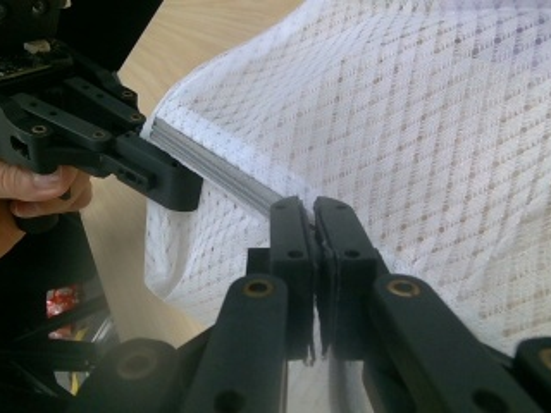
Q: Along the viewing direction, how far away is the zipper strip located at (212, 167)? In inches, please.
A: 5.3 in
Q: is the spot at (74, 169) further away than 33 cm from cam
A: no
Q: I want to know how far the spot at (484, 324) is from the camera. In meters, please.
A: 0.113 m
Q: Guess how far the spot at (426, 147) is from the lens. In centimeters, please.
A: 14.0 cm
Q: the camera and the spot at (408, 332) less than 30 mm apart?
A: no
